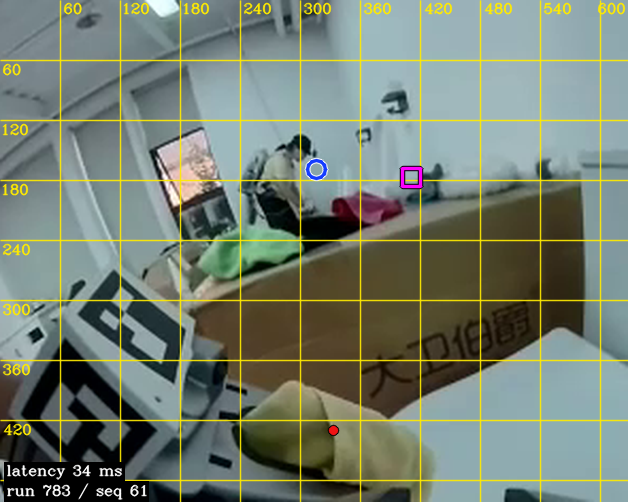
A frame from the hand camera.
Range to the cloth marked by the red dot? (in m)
0.17 m from the camera.
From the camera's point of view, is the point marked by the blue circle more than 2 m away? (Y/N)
Y
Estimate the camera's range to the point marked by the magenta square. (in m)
0.80 m, roughly.
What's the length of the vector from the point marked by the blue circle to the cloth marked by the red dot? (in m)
3.80 m or so.
